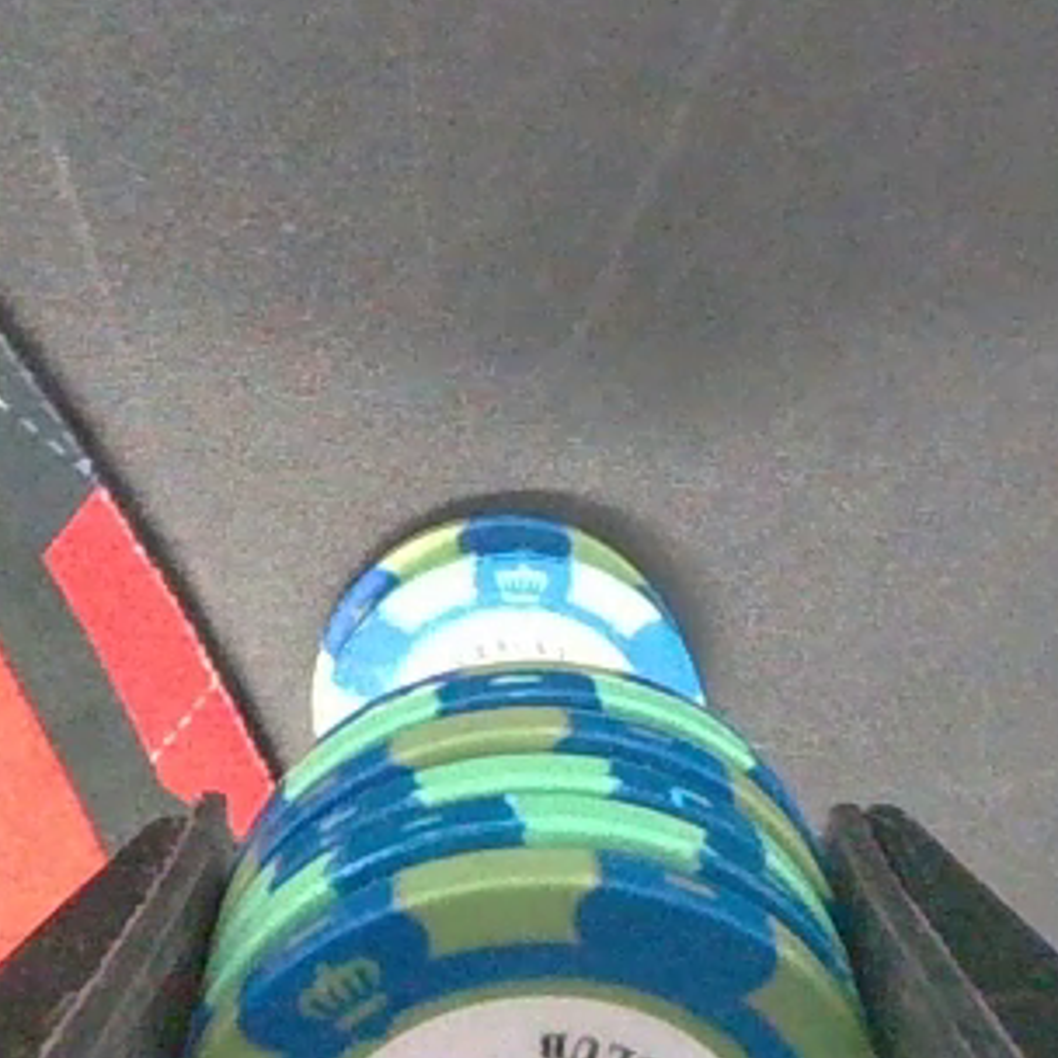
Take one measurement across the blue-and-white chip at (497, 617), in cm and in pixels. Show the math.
Physical size ≈ 3.5 cm
Edge pixels: (325, 631), (662, 604)
Apparent size = √((662 - 325)² + (631 - 604)²) = 338 px
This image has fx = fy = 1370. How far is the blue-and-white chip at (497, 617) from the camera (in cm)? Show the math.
Depth = focal length · physical size / apparent size = 1370 · 3.5 / 338 = 14.2 cm
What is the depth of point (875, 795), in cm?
15.0
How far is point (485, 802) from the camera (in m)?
0.075
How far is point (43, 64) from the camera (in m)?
0.133
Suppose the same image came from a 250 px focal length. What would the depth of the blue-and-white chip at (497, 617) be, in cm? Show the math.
Depth = focal length · physical size / apparent size = 250 · 3.5 / 338 = 2.6 cm
